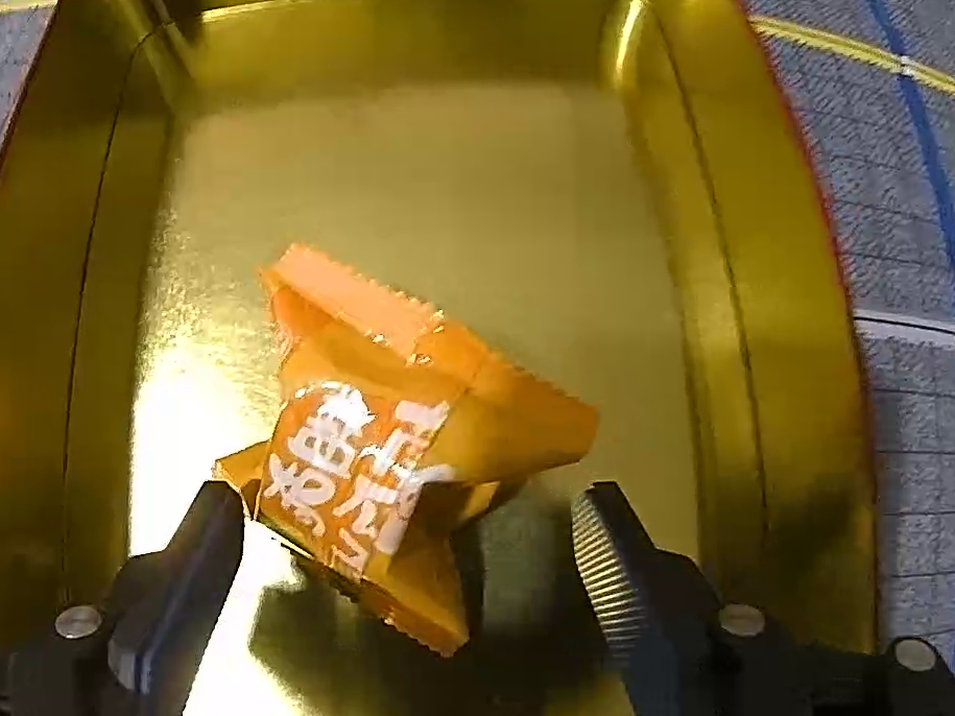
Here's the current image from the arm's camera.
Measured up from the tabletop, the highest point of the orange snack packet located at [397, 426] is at 0.048 meters.
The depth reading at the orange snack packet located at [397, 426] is 0.102 meters.
